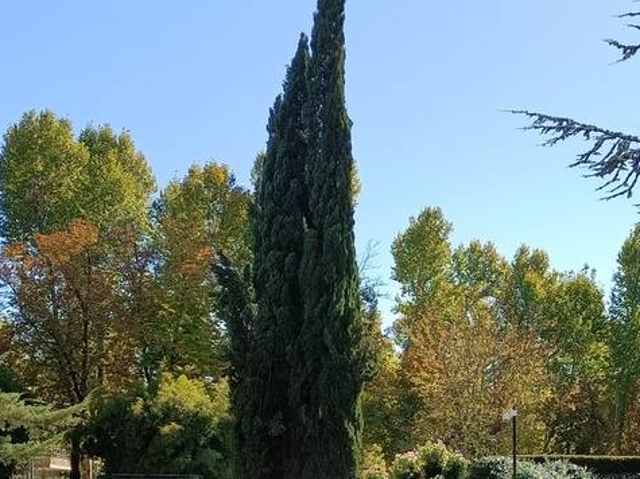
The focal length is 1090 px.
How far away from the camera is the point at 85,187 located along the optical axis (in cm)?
4072

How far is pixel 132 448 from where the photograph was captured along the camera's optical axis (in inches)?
1126

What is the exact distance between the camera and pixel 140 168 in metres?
45.6

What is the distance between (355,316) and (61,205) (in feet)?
53.8

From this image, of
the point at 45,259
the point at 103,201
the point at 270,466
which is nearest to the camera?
the point at 270,466

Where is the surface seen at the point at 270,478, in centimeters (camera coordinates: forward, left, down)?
(2708, 119, 584)

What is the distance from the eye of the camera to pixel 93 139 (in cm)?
4469

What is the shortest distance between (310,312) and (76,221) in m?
10.7

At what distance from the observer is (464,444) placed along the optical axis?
1248 inches

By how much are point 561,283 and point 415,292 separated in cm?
724

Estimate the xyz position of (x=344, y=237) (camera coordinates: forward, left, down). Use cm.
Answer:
(2792, -63, -6)

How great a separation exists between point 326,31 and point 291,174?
3.94 m

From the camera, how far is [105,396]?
29686 mm

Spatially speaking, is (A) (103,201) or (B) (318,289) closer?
(B) (318,289)

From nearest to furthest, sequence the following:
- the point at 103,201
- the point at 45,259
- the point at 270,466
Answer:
the point at 270,466 → the point at 45,259 → the point at 103,201

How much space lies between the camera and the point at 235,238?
40677 mm

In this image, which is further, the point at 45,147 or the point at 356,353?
the point at 45,147

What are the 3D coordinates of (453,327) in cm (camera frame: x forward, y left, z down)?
(3293, -405, 268)

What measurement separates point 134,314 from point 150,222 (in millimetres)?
9022

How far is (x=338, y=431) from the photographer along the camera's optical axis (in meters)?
26.8

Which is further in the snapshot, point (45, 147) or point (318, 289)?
point (45, 147)

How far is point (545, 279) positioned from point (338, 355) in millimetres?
19415

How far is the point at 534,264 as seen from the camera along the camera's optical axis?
45080 millimetres
